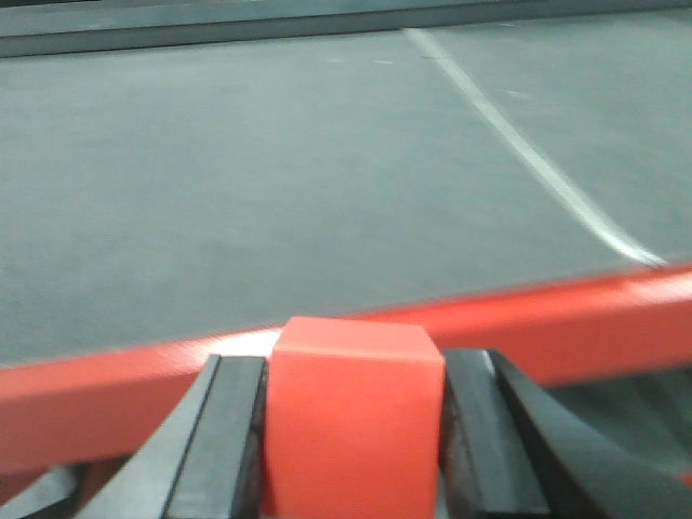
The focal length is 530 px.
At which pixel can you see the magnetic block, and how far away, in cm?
(355, 411), 9.7 cm

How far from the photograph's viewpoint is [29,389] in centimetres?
38.0

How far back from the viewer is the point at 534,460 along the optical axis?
7.7cm

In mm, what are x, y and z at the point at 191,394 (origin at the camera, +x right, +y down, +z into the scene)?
(-26, 26, 92)

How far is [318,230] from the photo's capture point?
569 millimetres

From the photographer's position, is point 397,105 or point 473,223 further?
point 397,105

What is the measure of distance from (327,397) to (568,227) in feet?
1.715

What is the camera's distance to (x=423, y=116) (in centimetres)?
79.4

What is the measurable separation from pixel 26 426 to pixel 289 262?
25.1 centimetres

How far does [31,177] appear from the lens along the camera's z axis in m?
0.674

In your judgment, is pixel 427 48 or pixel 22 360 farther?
pixel 427 48

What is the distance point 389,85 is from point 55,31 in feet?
2.444

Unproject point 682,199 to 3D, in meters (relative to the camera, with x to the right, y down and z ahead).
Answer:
(0.373, -0.047, 0.596)

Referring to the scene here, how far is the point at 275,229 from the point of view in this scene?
0.573 m

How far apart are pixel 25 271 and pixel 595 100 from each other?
2.589ft

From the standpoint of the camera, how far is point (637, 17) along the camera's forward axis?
3.764 feet

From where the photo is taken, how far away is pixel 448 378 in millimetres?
99

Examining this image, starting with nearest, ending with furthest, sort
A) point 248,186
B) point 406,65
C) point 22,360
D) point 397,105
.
point 22,360 < point 248,186 < point 397,105 < point 406,65
